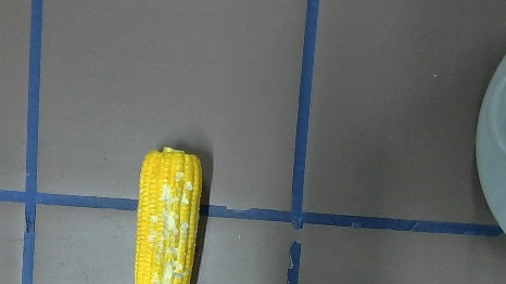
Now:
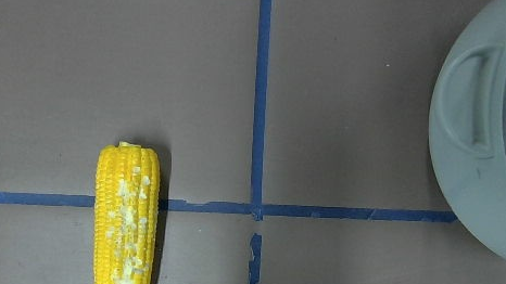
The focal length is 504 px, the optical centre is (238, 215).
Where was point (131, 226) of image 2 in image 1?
[173, 230]
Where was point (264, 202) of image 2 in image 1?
[304, 210]
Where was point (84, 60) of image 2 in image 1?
[131, 65]
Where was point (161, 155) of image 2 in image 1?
[203, 161]
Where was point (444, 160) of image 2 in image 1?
[493, 174]
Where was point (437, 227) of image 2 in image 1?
[481, 240]
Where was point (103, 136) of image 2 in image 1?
[148, 140]
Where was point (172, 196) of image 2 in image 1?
[213, 202]
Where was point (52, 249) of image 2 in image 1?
[94, 251]
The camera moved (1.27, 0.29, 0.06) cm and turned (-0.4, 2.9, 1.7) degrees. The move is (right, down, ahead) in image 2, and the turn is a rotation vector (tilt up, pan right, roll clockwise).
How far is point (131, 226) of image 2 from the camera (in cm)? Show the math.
Same point in image 1: (173, 230)
Lens distortion: small
Corrected for the turn = (173, 230) rotated by (0.4, -2.9, -1.7) degrees = (147, 229)
Shift in x = 147 - 131 = 16 px
Pixels from centre = 147 - 238 = -91 px
Depth = (focal length * move right - pixels from centre * move ahead) / shift = (504 * 1.27 - (-91) * 0.06) / 16 = (640.08 - (-5.46)) / 16 = 645.54 / 16 = 40.3 cm
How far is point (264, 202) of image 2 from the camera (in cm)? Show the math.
Same point in image 1: (304, 210)
Lens distortion: small
Corrected for the turn = (304, 210) rotated by (0.4, -2.9, -1.7) degrees = (278, 205)
Shift in x = 278 - 264 = 14 px
Pixels from centre = 278 - 238 = 40 px
Depth = (focal length * move right - pixels from centre * move ahead) / shift = (504 * 1.27 - 40 * 0.06) / 14 = (640.08 - 2.4) / 14 = 637.68 / 14 = 45.5 cm
